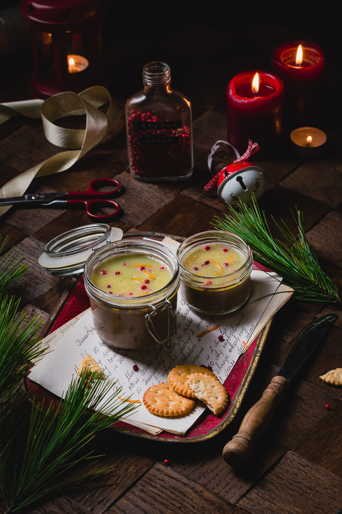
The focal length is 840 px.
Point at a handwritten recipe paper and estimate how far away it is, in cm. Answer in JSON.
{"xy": [159, 355], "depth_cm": 78.2}
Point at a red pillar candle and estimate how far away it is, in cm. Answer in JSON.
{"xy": [255, 111], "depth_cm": 100.3}
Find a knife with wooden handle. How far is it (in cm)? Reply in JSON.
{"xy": [274, 392], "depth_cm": 73.5}
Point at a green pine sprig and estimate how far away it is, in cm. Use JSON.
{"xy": [281, 252], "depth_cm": 85.8}
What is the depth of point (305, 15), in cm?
131.7
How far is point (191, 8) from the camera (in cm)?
133.4
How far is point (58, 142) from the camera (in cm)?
107.4
